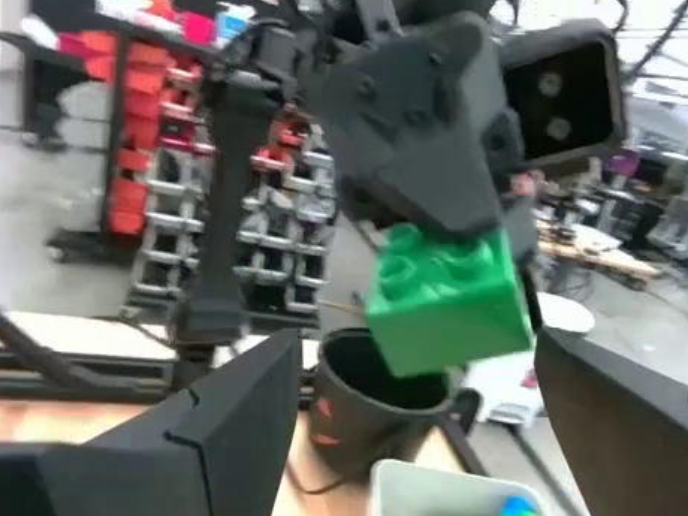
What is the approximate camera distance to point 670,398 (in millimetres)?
66

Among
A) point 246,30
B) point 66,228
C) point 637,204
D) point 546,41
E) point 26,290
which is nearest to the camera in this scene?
point 546,41

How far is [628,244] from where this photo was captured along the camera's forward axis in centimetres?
569.2

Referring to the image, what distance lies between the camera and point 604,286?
487.3 centimetres

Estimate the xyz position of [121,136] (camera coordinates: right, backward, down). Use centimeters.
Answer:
(-109.4, -244.8, -59.8)

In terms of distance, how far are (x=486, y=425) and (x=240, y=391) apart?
2.39 metres

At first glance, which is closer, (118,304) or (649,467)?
(649,467)

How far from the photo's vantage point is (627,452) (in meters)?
0.07

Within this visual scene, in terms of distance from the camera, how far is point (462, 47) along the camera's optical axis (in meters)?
0.14

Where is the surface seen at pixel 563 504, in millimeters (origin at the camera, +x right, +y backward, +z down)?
(876, -1855, 988)

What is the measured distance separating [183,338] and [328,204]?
68.15 inches

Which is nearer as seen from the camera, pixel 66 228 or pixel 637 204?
pixel 66 228

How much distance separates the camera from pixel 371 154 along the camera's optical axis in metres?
0.14

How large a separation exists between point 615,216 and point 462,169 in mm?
6060

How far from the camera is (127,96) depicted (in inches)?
92.93

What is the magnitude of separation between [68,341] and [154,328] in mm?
121

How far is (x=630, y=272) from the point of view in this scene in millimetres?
2715

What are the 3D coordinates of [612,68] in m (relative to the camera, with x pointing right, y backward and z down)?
(0.101, -0.175, -0.071)

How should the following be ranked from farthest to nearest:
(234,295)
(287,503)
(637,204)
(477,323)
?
1. (637,204)
2. (234,295)
3. (287,503)
4. (477,323)

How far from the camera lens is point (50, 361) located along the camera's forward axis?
1.864 feet

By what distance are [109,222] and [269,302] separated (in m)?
0.95

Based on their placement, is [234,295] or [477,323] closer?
[477,323]

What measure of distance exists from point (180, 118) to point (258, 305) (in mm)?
919
